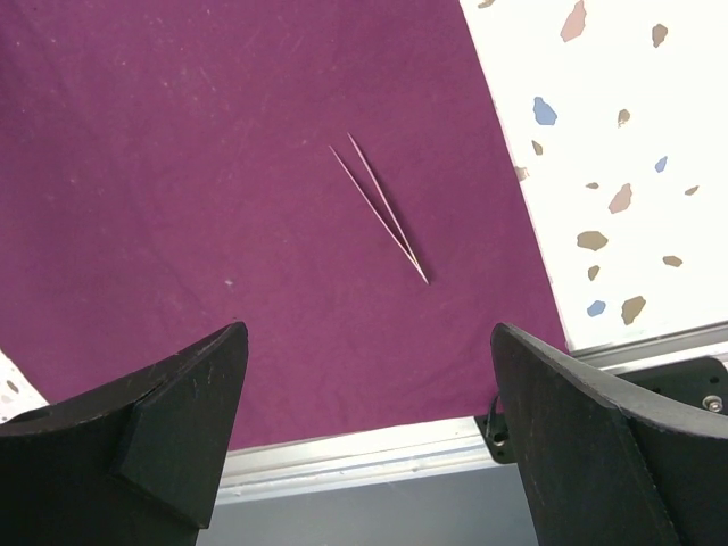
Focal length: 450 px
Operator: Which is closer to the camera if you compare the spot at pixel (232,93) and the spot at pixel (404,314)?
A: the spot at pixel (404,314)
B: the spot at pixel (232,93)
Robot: B: the spot at pixel (232,93)
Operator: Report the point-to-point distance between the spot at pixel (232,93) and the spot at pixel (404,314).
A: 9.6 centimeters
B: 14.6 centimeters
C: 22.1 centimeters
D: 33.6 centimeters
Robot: C: 22.1 centimeters
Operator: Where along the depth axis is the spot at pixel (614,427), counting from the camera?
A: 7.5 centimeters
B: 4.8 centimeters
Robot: A: 7.5 centimeters
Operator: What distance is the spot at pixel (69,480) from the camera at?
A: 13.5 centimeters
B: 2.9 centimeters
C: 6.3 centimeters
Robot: C: 6.3 centimeters
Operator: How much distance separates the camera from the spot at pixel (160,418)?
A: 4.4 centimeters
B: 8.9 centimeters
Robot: B: 8.9 centimeters
